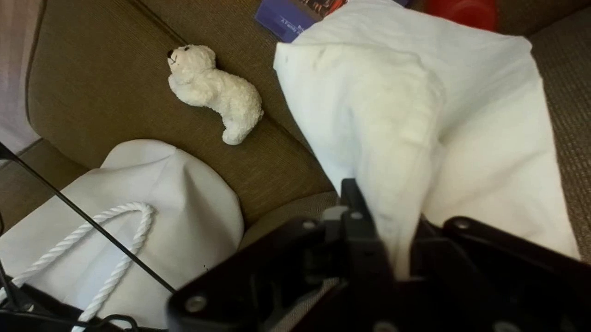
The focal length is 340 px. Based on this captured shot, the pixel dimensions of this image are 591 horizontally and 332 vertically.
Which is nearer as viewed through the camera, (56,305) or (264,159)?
(56,305)

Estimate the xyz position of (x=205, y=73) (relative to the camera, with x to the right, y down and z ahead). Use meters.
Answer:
(-0.147, -0.150, 0.537)

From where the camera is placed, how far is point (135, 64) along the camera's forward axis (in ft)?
1.977

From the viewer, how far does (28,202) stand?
32.62 inches

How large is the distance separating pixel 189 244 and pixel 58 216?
22.4 centimetres

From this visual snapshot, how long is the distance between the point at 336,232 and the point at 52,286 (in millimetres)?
535

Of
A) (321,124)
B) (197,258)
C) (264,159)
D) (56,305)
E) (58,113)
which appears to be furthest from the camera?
(58,113)

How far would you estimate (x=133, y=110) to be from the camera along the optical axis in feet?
2.226

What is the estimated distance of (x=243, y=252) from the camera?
0.347 ft

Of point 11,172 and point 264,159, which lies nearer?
point 264,159

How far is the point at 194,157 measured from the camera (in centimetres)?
69.4

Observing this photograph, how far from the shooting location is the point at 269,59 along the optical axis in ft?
1.729

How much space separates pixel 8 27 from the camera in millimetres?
1376

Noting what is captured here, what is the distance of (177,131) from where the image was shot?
68.0 centimetres

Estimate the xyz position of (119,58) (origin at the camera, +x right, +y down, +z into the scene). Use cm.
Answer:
(-31.7, -19.4, 60.3)

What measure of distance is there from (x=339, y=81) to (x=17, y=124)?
2.368 m

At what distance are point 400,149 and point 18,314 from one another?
522 mm

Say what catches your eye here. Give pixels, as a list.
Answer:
- white towel [490, 115]
